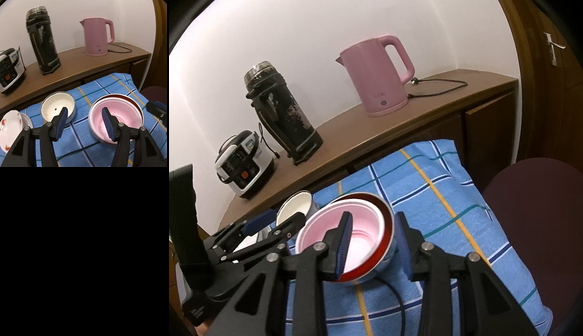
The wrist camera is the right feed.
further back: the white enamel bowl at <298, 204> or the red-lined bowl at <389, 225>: The white enamel bowl.
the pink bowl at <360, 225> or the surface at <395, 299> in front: The surface at <395, 299>.
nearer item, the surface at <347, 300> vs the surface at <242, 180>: The surface at <347, 300>.
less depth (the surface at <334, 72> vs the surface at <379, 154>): The surface at <379, 154>.
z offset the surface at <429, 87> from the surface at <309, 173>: 11 centimetres.
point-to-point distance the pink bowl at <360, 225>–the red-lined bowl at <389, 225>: 6 centimetres.
